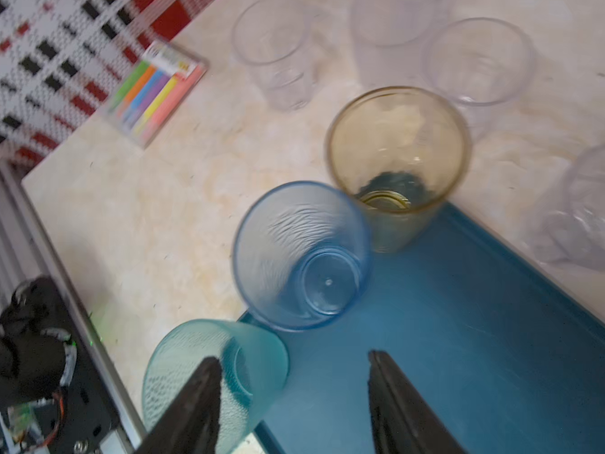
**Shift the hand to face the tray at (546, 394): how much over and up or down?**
204 mm right and 146 mm down in the tool frame.

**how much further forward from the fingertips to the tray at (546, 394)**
95 mm from the fingertips.

